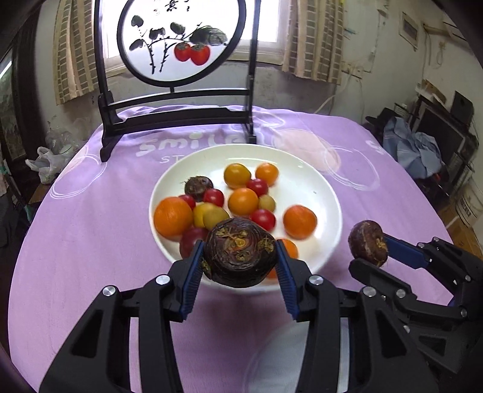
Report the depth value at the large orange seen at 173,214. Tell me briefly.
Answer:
Approximately 183 mm.
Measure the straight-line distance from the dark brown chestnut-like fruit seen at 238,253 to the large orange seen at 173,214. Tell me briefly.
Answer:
Just about 108 mm.
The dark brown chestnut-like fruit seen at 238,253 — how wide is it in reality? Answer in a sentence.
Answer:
I'd put it at 43 mm.
